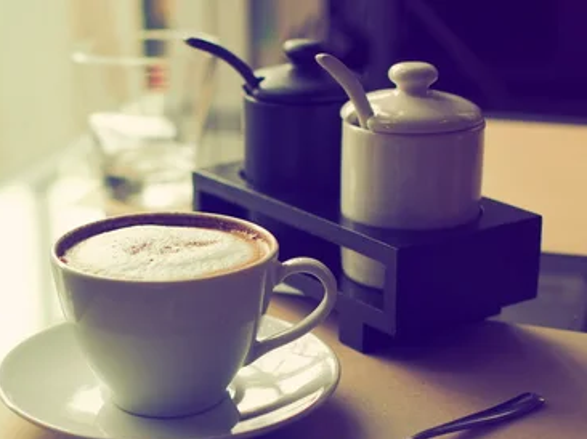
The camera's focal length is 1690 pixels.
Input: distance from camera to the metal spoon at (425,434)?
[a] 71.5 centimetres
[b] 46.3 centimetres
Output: [a]
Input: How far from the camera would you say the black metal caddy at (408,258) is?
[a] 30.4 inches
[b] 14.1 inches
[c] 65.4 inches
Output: [a]
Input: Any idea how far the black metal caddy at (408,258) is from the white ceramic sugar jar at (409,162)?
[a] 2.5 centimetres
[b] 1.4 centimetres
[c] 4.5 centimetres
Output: [c]
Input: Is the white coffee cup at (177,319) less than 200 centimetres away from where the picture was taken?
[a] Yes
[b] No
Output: [a]
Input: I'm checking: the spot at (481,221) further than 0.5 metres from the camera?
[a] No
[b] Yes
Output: [b]
